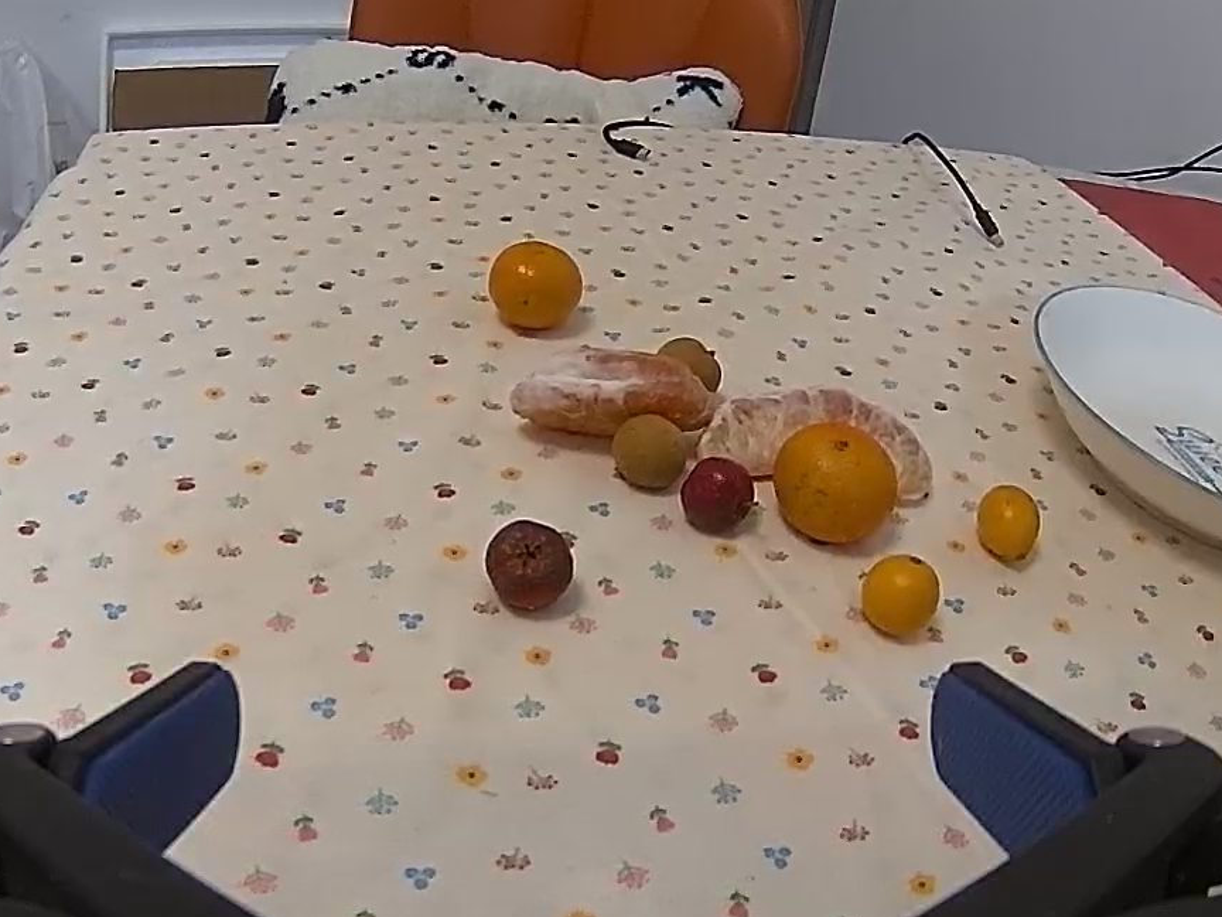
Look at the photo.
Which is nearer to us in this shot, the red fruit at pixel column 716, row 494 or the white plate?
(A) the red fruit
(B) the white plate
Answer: (A) the red fruit
